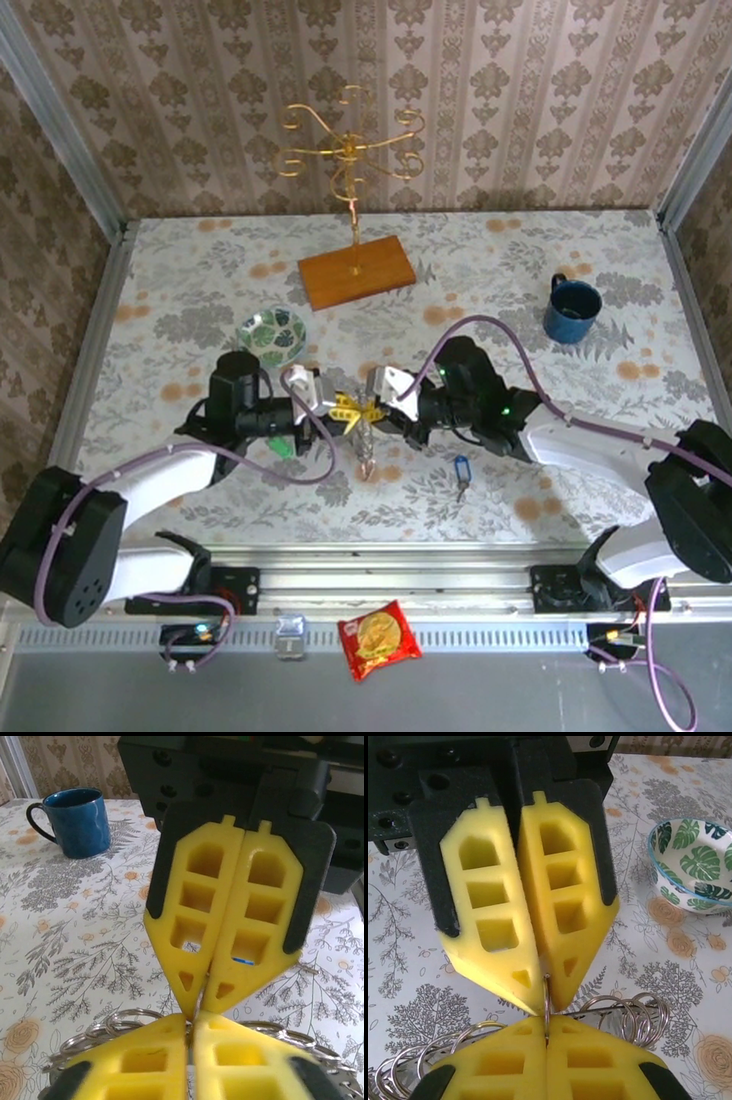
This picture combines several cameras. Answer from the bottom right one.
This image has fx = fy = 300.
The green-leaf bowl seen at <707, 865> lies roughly 12.6 in from the fingertips.
